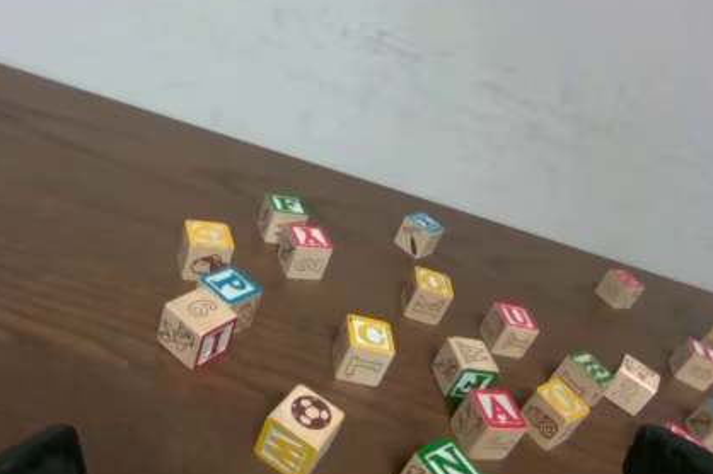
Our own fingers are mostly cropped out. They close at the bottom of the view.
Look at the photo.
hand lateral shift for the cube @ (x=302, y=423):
2.3 centimetres to the left
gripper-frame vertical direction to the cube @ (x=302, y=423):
down
